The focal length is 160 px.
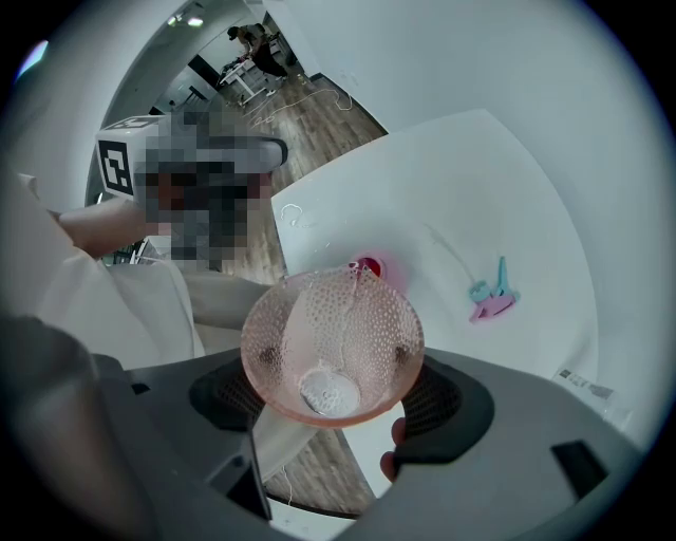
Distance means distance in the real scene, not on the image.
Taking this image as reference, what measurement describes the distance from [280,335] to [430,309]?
23.0 centimetres

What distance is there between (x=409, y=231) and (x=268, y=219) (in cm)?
140.5

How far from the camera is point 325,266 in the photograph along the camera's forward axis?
288 millimetres

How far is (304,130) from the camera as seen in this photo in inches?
56.76

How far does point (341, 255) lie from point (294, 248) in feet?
0.329

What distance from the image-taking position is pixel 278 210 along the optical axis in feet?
1.131

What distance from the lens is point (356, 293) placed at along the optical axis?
0.288ft

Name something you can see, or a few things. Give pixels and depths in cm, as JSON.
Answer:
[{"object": "cup", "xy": [333, 337], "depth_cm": 8.4}]

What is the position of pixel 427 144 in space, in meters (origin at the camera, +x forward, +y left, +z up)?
(0.250, -0.188, 0.251)

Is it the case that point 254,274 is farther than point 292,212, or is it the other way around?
point 254,274

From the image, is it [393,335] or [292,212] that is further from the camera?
[292,212]

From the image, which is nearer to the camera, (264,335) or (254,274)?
(264,335)

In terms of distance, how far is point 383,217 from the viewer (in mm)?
265

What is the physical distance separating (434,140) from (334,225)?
0.280m

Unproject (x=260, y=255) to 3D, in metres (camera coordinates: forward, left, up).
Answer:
(1.350, 0.657, 0.118)

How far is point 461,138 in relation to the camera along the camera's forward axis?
0.225 meters

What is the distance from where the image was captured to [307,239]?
308 millimetres

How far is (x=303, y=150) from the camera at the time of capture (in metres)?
1.388
